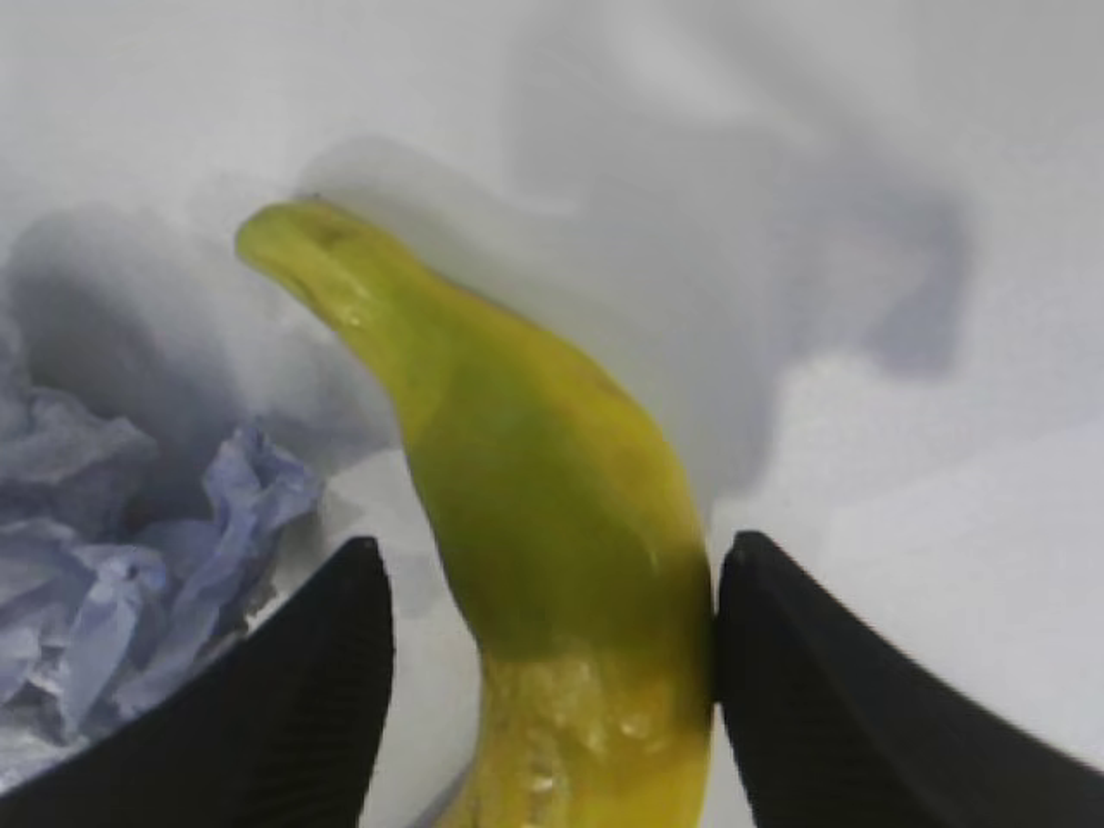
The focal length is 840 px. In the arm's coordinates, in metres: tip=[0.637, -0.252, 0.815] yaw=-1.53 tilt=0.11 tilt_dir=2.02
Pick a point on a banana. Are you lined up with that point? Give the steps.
Banana: pixel (552, 520)
Going straight down, the gripper lands at: (546, 559)
Gap right in the image ≈ 0.002 m
Gap up in the image ≈ 0.016 m
Image right, in the arm's axes = (cos(yaw), sin(yaw)) = (cos(-1.53), sin(-1.53)) = (0.041, -0.999)
Image up, in the arm's axes = (-sin(yaw), cos(yaw)) = (0.999, 0.041)
Move = gap right × image right + gap up × image up = 0.002 × (0.041, -0.999) + 0.016 × (0.999, 0.041) = (0.016, -0.001) m
New position = tip + move = (0.637, -0.252) + (0.016, -0.001) = (0.653, -0.253) m
Distance to move = √(0.016² + (-0.001)²) = 0.016 m
Lined up (within 0.02 m)? 0.016 < 0.02, so yes
